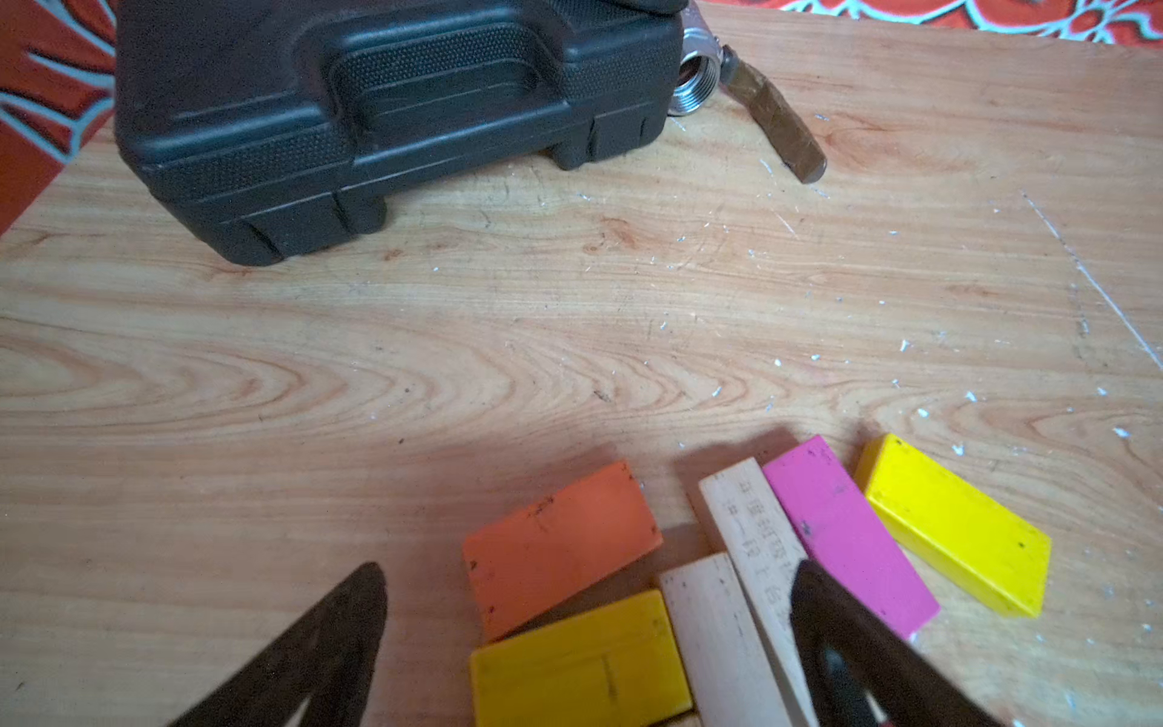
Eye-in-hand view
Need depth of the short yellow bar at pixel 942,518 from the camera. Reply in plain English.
The image puts the short yellow bar at pixel 942,518 at a depth of 14.4 centimetres.
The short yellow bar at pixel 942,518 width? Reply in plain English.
The breadth of the short yellow bar at pixel 942,518 is about 3.1 centimetres.
